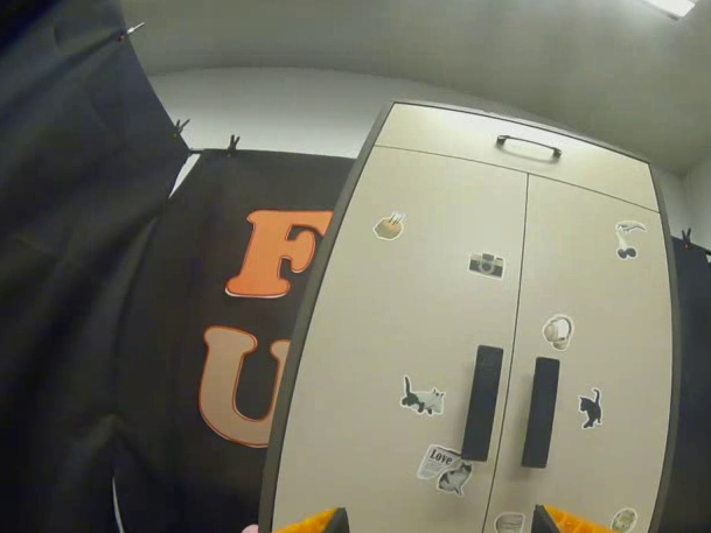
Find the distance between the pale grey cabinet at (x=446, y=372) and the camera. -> 0.396 m
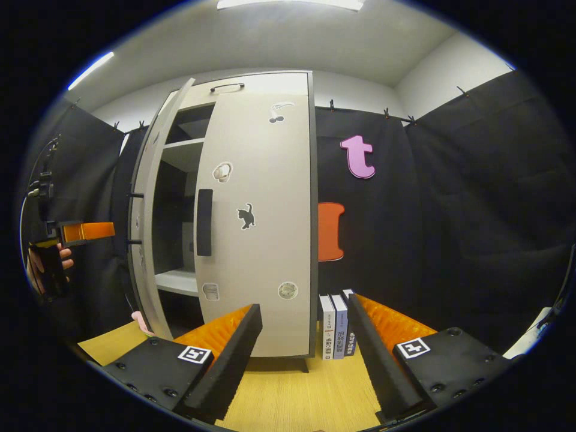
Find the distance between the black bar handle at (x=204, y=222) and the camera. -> 0.379 m
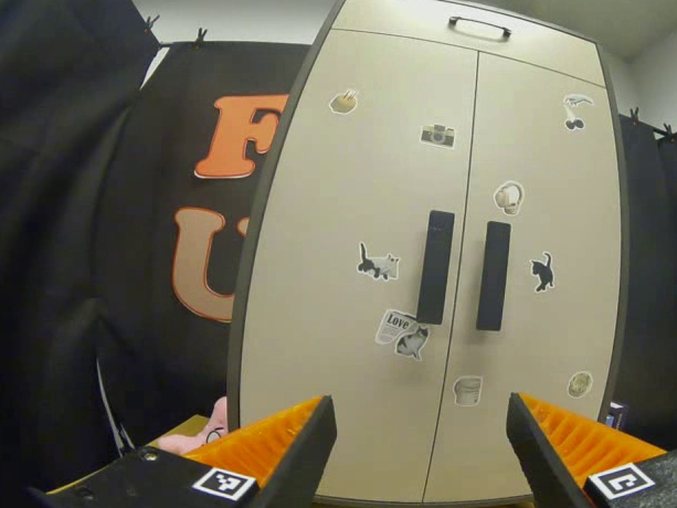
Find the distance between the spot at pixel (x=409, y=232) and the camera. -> 0.415 m
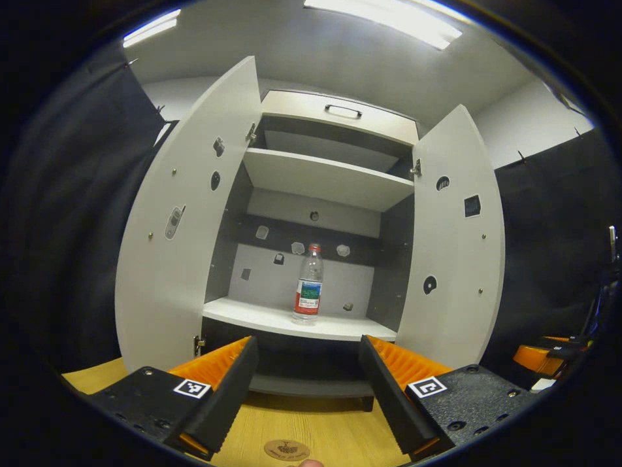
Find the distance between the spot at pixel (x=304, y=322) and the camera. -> 0.462 m
